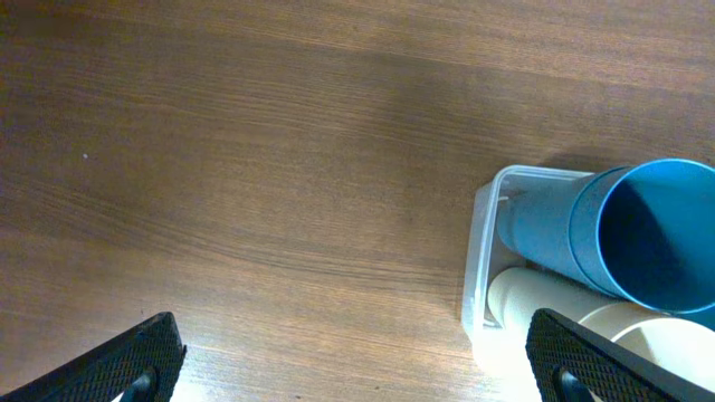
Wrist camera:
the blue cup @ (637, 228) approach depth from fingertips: 15.8 cm.
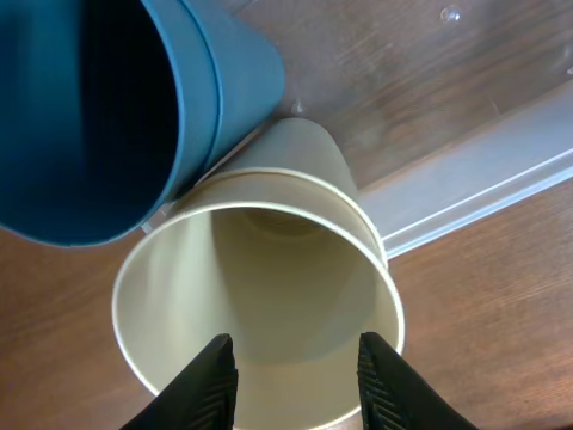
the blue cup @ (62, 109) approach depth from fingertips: 8.7 cm.
